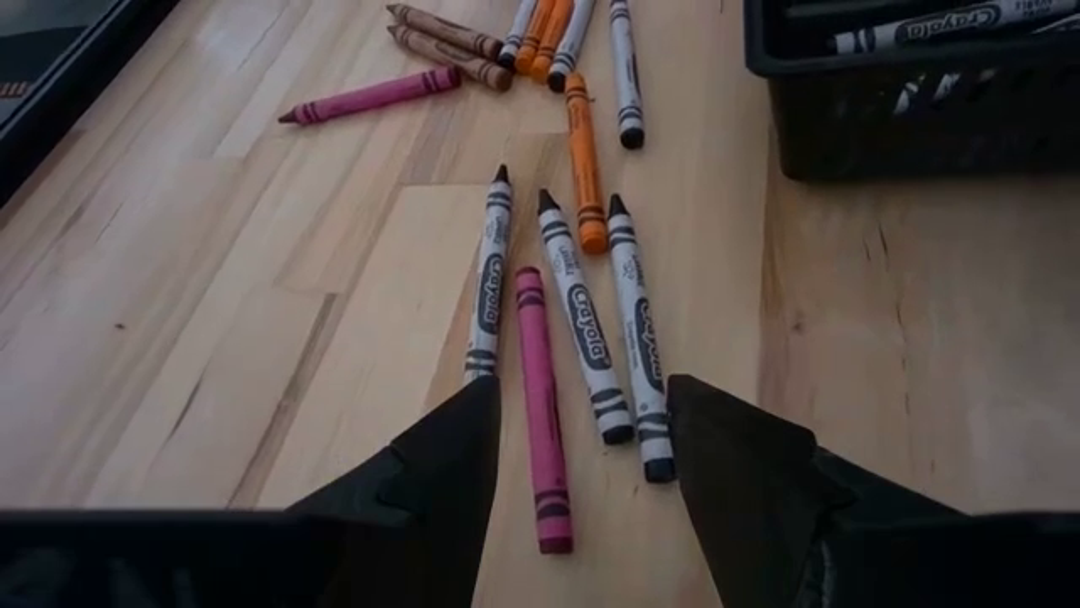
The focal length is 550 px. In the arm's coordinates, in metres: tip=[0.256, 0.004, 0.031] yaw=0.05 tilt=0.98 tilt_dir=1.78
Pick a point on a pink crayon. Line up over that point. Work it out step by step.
Pink crayon: pixel (545, 438)
Where the gripper would land: (619, 467)
Error right in the picture ≈ -0.019 m
Error up in the picture ≈ 0.008 m
Picture right, in the arm's axes = (cos(yaw), sin(yaw)) = (cos(0.05), sin(0.05)) = (0.999, 0.050)
Picture up, in the arm's axes = (-sin(yaw), cos(yaw)) = (-0.050, 0.999)
Move = error right × picture right + error up × picture up = -0.019 × (0.999, 0.050) + 0.008 × (-0.050, 0.999) = (-0.019, 0.007) m
Goal = tip + move = (0.256, 0.004) + (-0.019, 0.007) = (0.237, 0.011) m
Distance to move = √((-0.019)² + 0.007²) = 0.02025 m
Lined up already (within 0.02 m)? 0.02025 ≥ 0.02, so no
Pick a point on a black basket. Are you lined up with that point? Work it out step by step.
Black basket: pixel (999, 127)
Where the gripper would land: (619, 467)
Error right in the picture ≈ 0.102 m
Error up in the picture ≈ 0.065 m
Picture right, in the arm's axes = (cos(yaw), sin(yaw)) = (cos(0.05), sin(0.05)) = (0.999, 0.050)
Picture up, in the arm's axes = (-sin(yaw), cos(yaw)) = (-0.050, 0.999)
Move = error right × picture right + error up × picture up = 0.102 × (0.999, 0.050) + 0.065 × (-0.050, 0.999) = (0.099, 0.070) m
Goal = tip + move = (0.256, 0.004) + (0.099, 0.070) = (0.355, 0.074) m
Distance to move = √(0.099² + 0.070²) = 0.121 m
Lined up (within 0.02 m)? 0.121 ≥ 0.02, so no
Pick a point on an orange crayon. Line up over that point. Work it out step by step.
Orange crayon: pixel (583, 146)
Where the gripper would land: (619, 467)
Error right in the picture ≈ -0.002 m
Error up in the picture ≈ 0.111 m
Picture right, in the arm's axes = (cos(yaw), sin(yaw)) = (cos(0.05), sin(0.05)) = (0.999, 0.050)
Picture up, in the arm's axes = (-sin(yaw), cos(yaw)) = (-0.050, 0.999)
Move = error right × picture right + error up × picture up = -0.002 × (0.999, 0.050) + 0.111 × (-0.050, 0.999) = (-0.008, 0.111) m
Goal = tip + move = (0.256, 0.004) + (-0.008, 0.111) = (0.248, 0.115) m
Distance to move = √((-0.008)² + 0.111²) = 0.111 m
Lined up already (within 0.02 m)? 0.111 ≥ 0.02, so no
